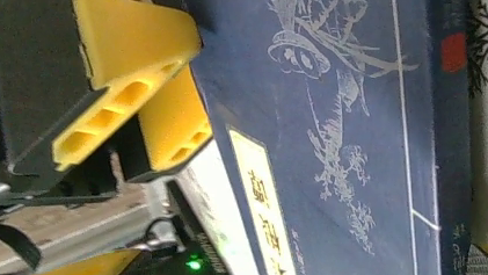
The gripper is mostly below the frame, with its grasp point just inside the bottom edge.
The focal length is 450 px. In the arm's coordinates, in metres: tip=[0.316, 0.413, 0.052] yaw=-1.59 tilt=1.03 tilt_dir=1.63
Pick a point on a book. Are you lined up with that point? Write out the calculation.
Book: pixel (334, 106)
Spot straight below the gripper: (388, 226)
Error right in the picture ~ -0.021 m
Error up in the picture ~ 0.022 m
Picture right, in the arm's axes = (cos(yaw), sin(yaw)) = (cos(-1.59), sin(-1.59)) = (-0.019, -1.000)
Picture up, in the arm's axes = (-sin(yaw), cos(yaw)) = (1.000, -0.019)
Move = error right * picture right + error up * picture up = -0.021 * (-0.019, -1.000) + 0.022 * (1.000, -0.019) = (0.022, 0.021) m
Target = tip + move = (0.316, 0.413) + (0.022, 0.021) = (0.338, 0.434) m
Distance to move = sqrt(0.022**2 + 0.021**2) = 0.030 m
Lined up (within 0.02 m)? 0.030 >= 0.02, so no
